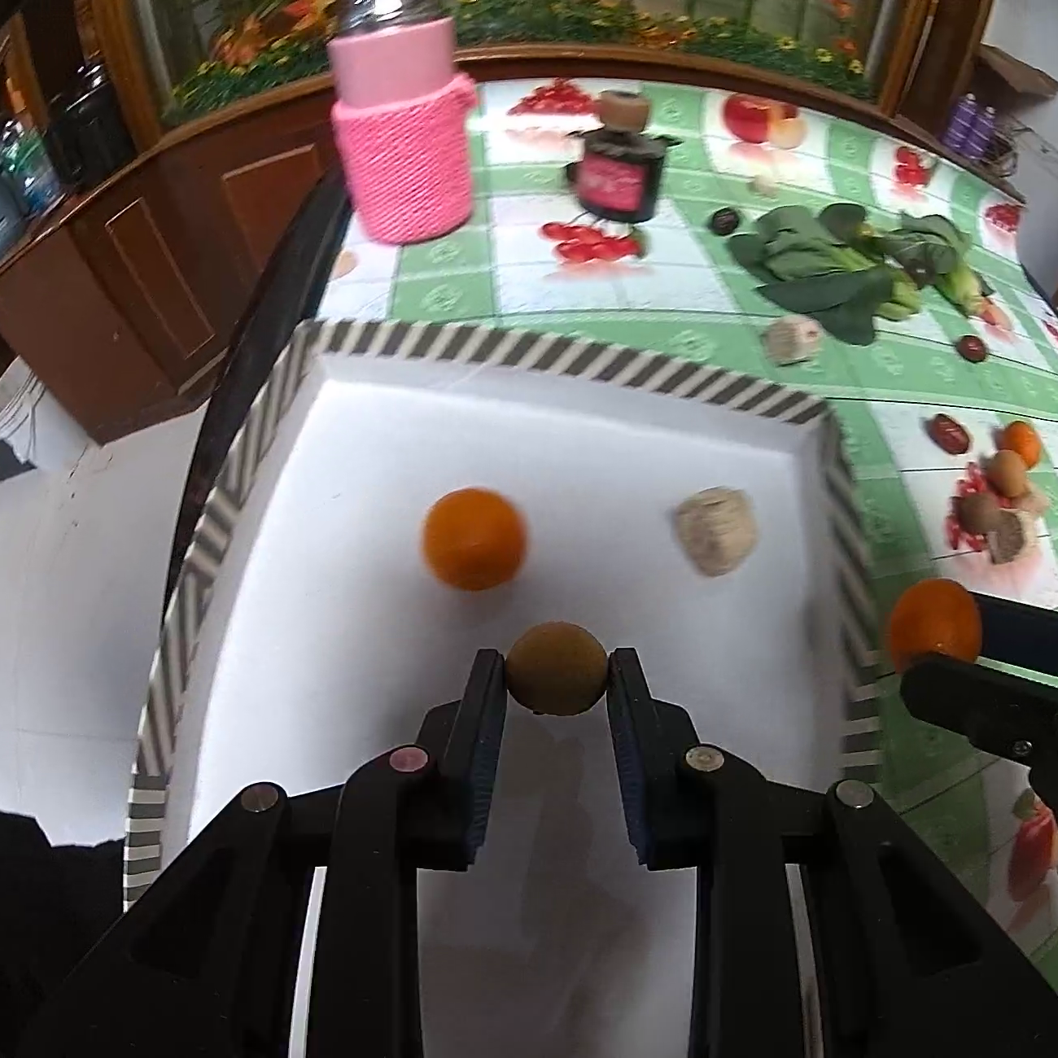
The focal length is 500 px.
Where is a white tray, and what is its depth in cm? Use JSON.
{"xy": [496, 424], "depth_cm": 20.2}
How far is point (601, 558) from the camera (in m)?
0.181
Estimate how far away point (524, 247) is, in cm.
27.1
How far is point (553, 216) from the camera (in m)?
0.288
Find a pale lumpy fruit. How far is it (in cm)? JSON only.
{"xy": [715, 530], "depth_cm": 16.3}
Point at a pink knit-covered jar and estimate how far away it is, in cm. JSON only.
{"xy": [403, 137], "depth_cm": 19.9}
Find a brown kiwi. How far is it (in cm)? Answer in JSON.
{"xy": [557, 666], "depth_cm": 11.2}
